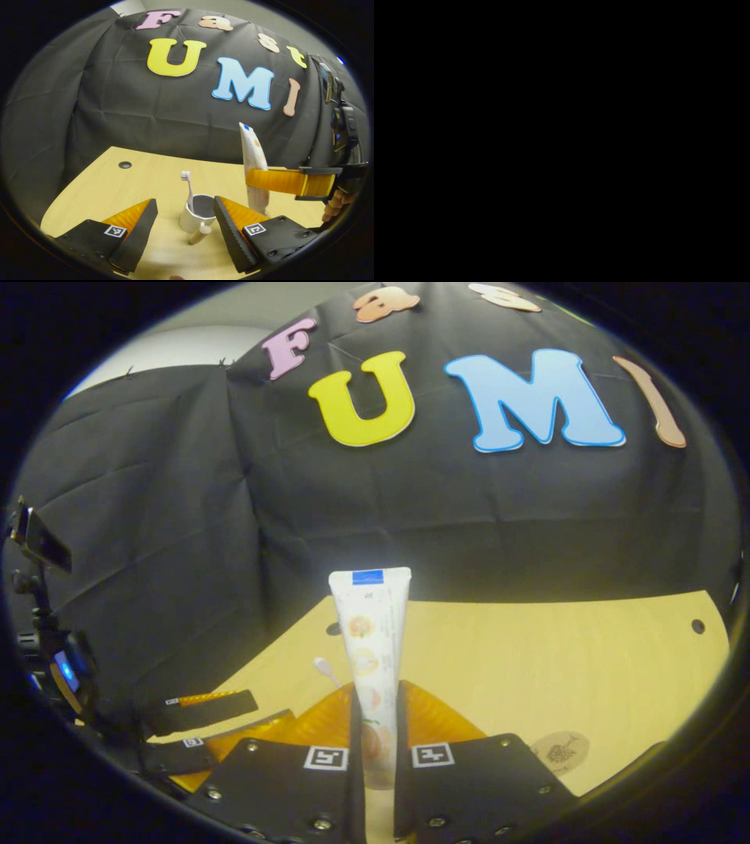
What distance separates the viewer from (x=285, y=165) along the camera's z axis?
2.595 ft

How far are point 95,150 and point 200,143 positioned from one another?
0.742 metres

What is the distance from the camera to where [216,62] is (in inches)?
23.87

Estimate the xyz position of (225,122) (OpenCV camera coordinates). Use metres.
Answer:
(0.238, -0.125, 0.734)

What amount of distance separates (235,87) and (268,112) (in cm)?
28.0

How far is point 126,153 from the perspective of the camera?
24.39 inches

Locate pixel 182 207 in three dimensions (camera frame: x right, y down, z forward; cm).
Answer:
(-1.4, 24.6, 35.1)

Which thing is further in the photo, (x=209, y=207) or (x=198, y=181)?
(x=198, y=181)

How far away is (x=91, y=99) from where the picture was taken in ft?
1.996

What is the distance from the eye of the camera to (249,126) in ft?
2.381

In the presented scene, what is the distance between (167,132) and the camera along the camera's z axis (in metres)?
0.731

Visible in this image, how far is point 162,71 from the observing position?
610 millimetres

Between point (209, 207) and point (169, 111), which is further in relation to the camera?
point (169, 111)

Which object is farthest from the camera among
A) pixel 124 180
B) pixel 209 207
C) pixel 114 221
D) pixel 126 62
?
pixel 126 62

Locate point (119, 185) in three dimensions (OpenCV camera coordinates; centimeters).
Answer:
(-24.9, 18.8, 38.0)

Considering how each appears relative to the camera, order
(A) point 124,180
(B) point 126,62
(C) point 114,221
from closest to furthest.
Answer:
1. (C) point 114,221
2. (A) point 124,180
3. (B) point 126,62

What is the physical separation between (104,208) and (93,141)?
639 millimetres

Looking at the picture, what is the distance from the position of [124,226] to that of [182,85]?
0.728m

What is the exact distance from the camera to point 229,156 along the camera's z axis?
0.803 m

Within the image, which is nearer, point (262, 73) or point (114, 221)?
point (114, 221)

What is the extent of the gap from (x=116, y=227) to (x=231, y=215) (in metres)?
0.100

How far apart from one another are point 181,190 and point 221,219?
0.358 m

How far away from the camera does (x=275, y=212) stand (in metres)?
0.323
